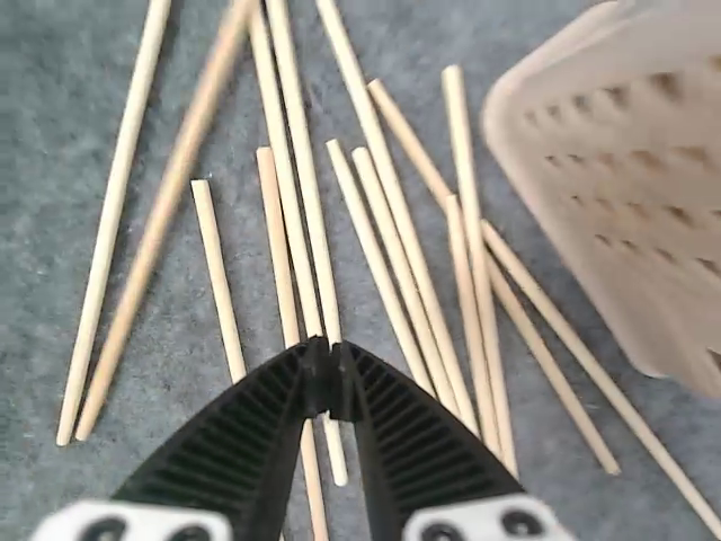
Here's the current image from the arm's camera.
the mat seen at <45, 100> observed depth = 168 mm.
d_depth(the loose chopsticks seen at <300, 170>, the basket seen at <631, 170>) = 60 mm.
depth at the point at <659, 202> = 120 mm.
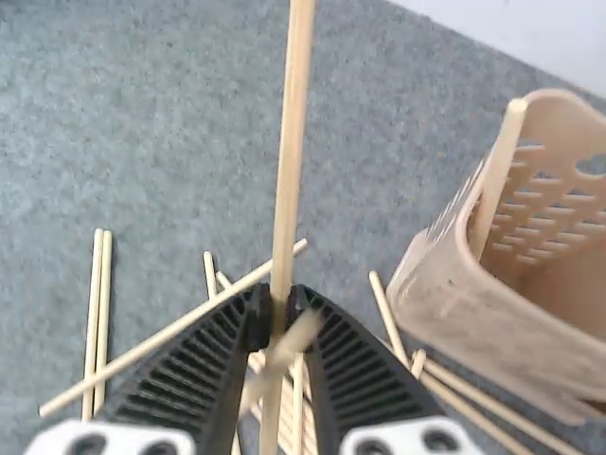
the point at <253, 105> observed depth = 330 mm.
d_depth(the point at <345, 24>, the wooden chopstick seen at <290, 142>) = 232 mm.
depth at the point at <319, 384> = 95 mm.
